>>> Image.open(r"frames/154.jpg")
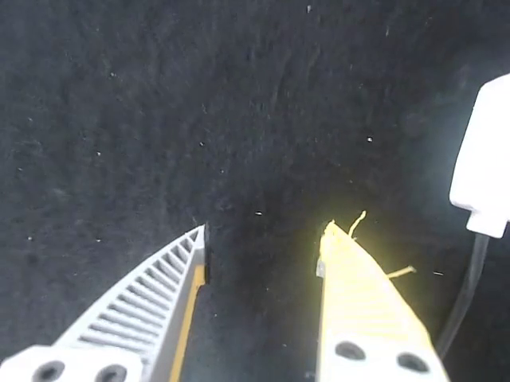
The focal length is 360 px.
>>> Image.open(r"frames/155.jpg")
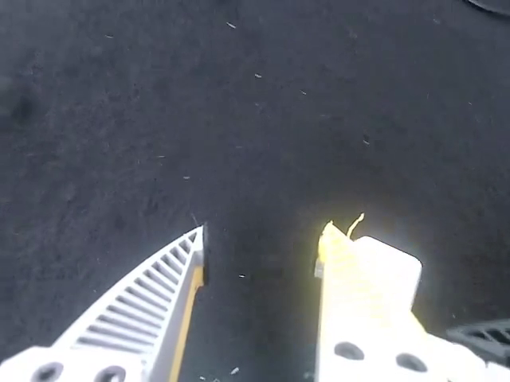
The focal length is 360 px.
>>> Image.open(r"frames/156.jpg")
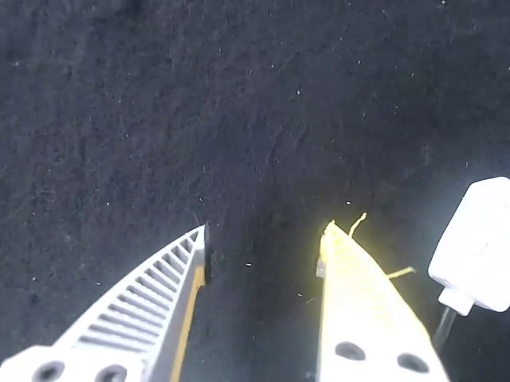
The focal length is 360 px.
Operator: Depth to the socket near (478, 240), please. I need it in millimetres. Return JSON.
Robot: {"estimate_mm": 143}
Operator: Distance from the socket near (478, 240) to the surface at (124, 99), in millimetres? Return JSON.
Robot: {"estimate_mm": 162}
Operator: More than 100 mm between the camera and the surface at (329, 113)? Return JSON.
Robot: {"estimate": true}
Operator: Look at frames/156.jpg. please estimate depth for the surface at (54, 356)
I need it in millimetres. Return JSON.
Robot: {"estimate_mm": 70}
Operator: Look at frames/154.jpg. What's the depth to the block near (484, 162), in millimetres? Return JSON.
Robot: {"estimate_mm": 129}
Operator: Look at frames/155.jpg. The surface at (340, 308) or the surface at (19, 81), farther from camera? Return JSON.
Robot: {"estimate": "surface at (19, 81)"}
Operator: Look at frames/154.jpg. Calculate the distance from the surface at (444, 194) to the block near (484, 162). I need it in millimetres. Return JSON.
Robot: {"estimate_mm": 19}
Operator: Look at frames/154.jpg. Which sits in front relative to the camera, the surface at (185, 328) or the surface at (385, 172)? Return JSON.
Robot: {"estimate": "surface at (185, 328)"}
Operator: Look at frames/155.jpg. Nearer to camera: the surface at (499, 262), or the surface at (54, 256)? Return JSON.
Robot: {"estimate": "surface at (54, 256)"}
